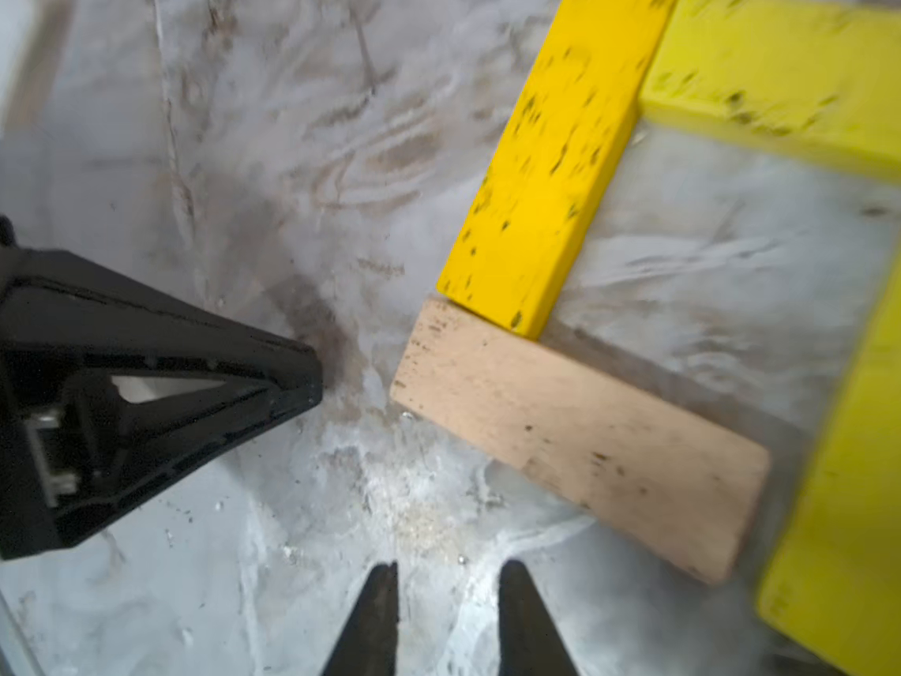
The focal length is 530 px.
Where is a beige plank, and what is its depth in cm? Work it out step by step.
Location: (658, 469)
Endpoints: (402, 356), (750, 522)
Span in pixels = √((750 − 402)² + (522 − 356)²) = 386 px
True span ≈ 8.9 cm
Depth = focal length × true span / span in pixels = 530 × 8.9 / 386 = 12.2 cm
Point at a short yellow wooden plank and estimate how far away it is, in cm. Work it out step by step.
Location: (557, 153)
Endpoints: (507, 126), (612, 172)
Span in pixels = √((612 − 507)² + (172 − 126)²) = 115 px
True span ≈ 3.1 cm
Depth = focal length × true span / span in pixels = 530 × 3.1 / 115 = 14.3 cm
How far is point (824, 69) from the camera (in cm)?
11.8
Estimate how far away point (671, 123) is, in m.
0.139
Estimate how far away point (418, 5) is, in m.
0.184
